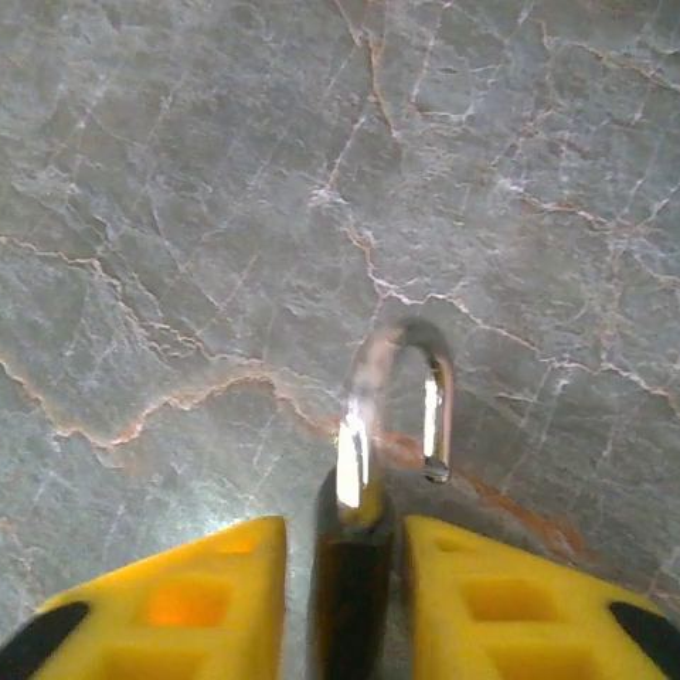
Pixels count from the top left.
Looking at the wrist feed, should the fingers be moved up or down to point at the silver shackle at (438, 411)?
=> Up
Which direction and how far sideways to align the fingertips with the silver shackle at (438, 411)?
=> Right by 0.7 in
how far r the fingers from the padlock at (352, 581)
=> 0.4 in
Tell me how much farther the gripper must advance to line up with the silver shackle at (438, 411).
=> 0.9 in
